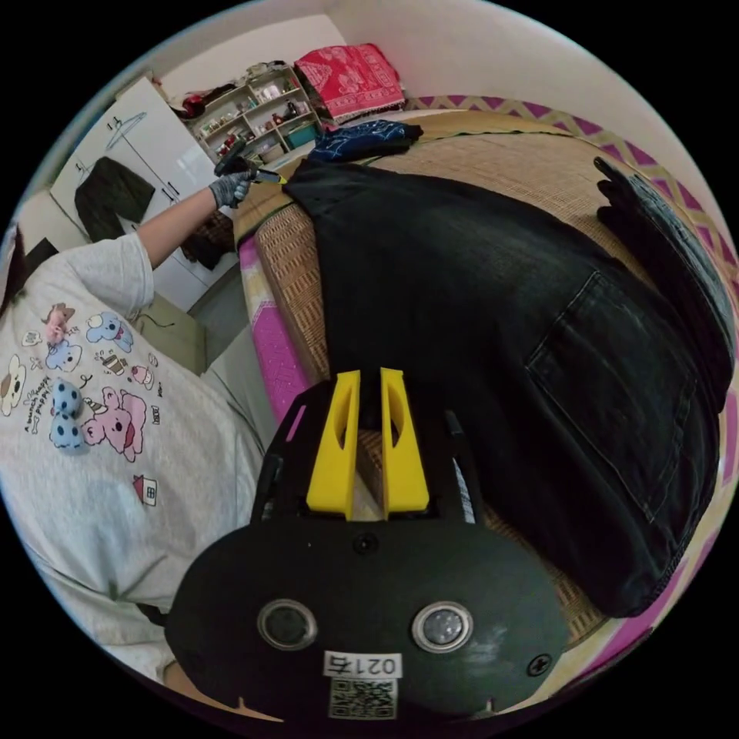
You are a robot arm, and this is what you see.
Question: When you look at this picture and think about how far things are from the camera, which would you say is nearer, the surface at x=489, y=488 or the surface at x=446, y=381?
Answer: the surface at x=489, y=488

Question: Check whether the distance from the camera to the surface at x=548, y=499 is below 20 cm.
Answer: yes

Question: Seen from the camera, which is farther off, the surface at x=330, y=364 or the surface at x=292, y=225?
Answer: the surface at x=292, y=225

